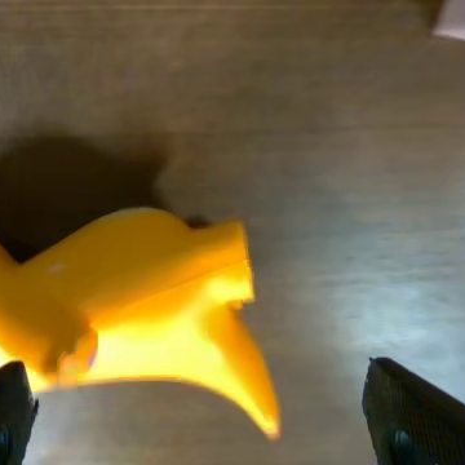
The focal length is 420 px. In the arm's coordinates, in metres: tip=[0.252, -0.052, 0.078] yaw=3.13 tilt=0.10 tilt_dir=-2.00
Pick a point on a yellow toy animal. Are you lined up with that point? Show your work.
Yellow toy animal: at (114, 310)
Going straight down, the gripper lands at: (196, 304)
Gap right in the picture ≈ -0.024 m
Gap up in the picture ≈ 0.001 m
Picture right, in the arm's axes = (cos(yaw), sin(yaw)) = (cos(3.13), sin(3.13)) = (-1.000, 0.012)
Picture up, in the arm's axes = (-sin(yaw), cos(yaw)) = (-0.012, -1.000)
Move = gap right × picture right + gap up × picture up = -0.024 × (-1.000, 0.012) + 0.001 × (-0.012, -1.000) = (0.024, -0.001) m
Goal = tip + move = (0.252, -0.052) + (0.024, -0.001) = (0.276, -0.053) m
Length of the move = √(0.024² + (-0.001)²) = 0.024 m
Lined up (within 0.02 m)? 0.024 ≥ 0.02, so no
